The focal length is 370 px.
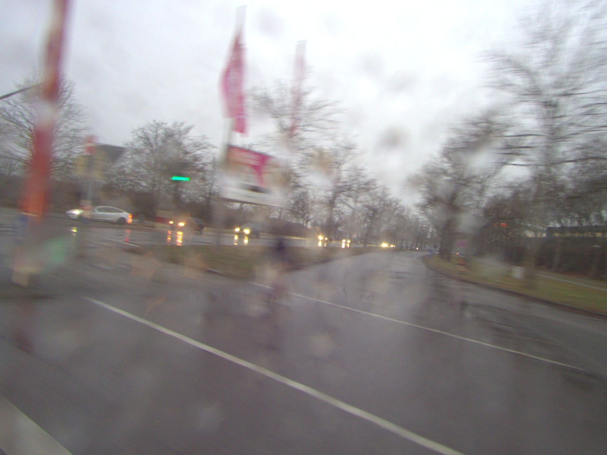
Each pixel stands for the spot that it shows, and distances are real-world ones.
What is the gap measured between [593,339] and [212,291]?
877cm

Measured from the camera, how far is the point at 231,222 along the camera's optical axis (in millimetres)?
69661

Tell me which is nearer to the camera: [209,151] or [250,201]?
[250,201]

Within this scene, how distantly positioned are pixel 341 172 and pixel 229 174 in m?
23.0

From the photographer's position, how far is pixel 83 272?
8.93 meters

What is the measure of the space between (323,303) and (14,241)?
5.86m

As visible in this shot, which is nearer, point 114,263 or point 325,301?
point 325,301

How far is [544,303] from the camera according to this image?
52.4 feet

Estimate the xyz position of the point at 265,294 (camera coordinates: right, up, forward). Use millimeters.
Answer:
(-843, -1454, 8416)

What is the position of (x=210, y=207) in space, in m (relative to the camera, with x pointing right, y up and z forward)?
(-15.72, 3.28, 64.78)

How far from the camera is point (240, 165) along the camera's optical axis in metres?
16.2

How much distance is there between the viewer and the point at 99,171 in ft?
38.1

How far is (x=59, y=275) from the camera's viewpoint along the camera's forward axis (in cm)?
815

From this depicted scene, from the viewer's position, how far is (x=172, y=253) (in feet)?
47.6

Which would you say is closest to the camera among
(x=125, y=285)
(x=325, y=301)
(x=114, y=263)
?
(x=125, y=285)

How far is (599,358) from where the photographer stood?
6371mm

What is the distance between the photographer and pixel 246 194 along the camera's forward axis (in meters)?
16.5

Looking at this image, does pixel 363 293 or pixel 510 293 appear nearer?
pixel 363 293

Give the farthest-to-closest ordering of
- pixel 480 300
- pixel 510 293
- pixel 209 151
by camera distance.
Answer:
1. pixel 209 151
2. pixel 510 293
3. pixel 480 300

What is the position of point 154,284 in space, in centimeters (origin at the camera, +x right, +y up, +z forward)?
(-332, -124, 854)

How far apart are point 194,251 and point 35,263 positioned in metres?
8.27

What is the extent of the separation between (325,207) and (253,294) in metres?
30.1

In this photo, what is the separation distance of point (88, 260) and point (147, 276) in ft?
10.3
